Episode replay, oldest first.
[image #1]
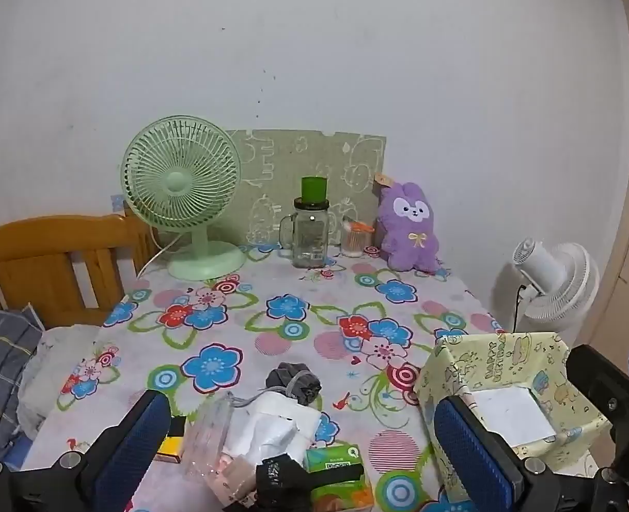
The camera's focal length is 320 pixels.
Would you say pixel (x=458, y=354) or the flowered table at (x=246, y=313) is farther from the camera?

The flowered table at (x=246, y=313)

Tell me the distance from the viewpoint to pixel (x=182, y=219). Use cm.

52.8 cm

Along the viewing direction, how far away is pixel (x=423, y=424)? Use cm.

31.3 cm

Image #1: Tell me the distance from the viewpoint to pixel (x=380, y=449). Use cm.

28.2 cm

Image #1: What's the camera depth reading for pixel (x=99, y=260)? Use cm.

71.2 cm

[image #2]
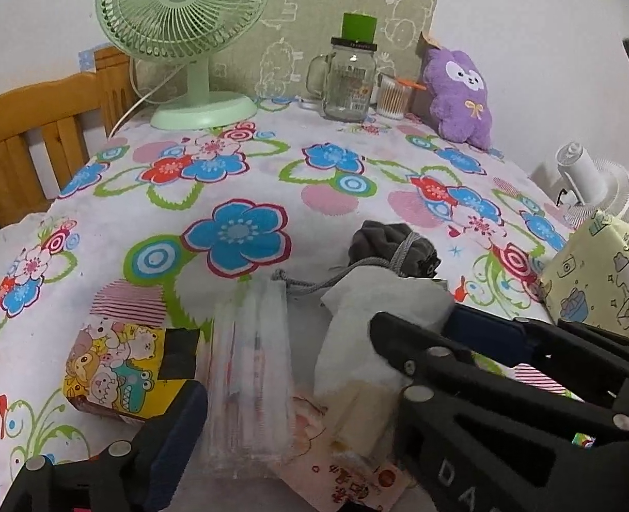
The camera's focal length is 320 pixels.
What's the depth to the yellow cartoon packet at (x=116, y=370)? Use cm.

12.1 cm

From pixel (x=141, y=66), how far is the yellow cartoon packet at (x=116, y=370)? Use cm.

59.0 cm

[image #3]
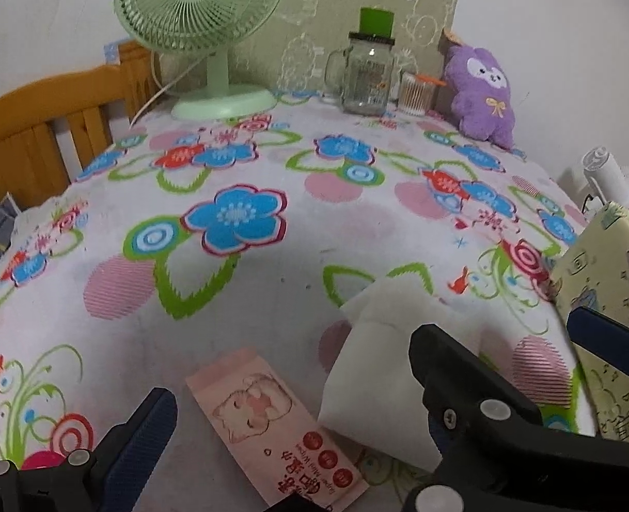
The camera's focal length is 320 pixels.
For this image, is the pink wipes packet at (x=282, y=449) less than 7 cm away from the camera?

No

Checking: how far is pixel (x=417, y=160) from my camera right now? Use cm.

36.2 cm

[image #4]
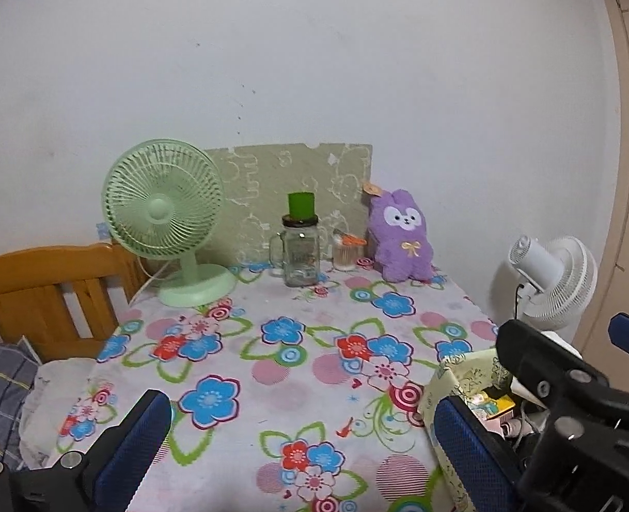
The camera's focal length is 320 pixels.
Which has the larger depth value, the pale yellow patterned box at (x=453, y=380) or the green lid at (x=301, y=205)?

The green lid

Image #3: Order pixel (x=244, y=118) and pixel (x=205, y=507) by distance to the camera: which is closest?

Pixel (x=205, y=507)

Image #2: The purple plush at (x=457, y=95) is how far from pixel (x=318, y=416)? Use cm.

56.9 cm

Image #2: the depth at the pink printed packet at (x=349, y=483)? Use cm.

11.3 cm

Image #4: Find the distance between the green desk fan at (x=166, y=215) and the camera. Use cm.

46.7 cm

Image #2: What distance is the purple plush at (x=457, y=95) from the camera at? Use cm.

48.3 cm

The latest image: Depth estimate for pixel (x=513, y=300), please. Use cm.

94.6 cm

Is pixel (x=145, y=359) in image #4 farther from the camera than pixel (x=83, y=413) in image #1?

Yes

